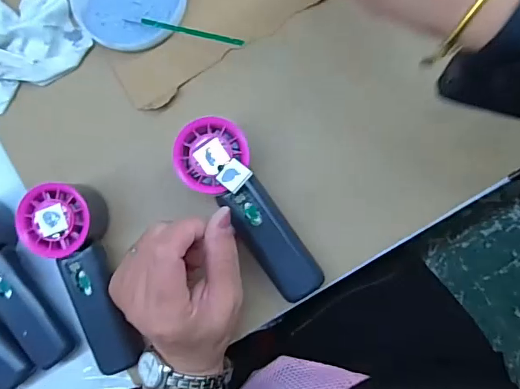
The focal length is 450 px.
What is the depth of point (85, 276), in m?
0.345
